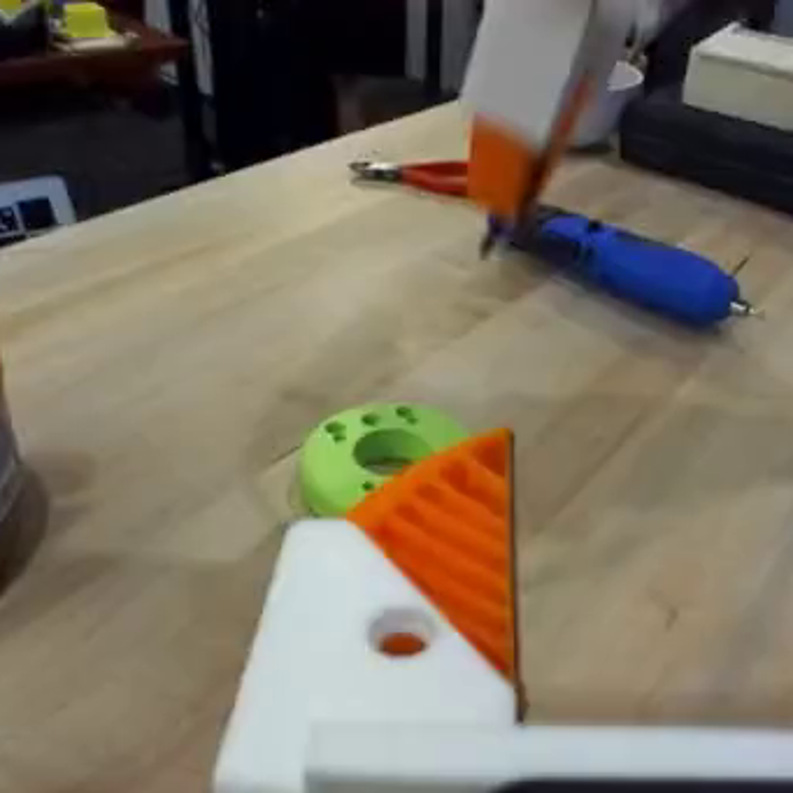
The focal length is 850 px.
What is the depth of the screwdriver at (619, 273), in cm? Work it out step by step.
True size ≈ 4.3 cm
Edge pixels: (612, 295), (634, 236)
Size in pixels = √((634 - 612)² + (295 - 236)²) = 63 px
Depth = focal length × true size / size in pixels = 850 × 4.3 / 63 = 58.0 cm
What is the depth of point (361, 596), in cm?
13.8
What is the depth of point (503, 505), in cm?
16.8
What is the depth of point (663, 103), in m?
0.831
